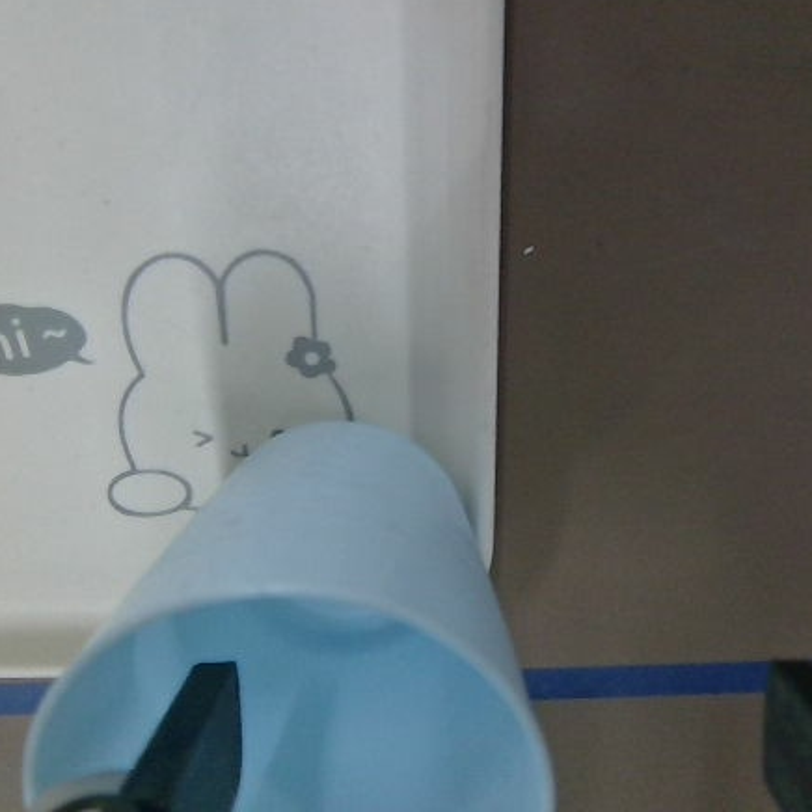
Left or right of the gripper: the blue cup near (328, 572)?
Left.

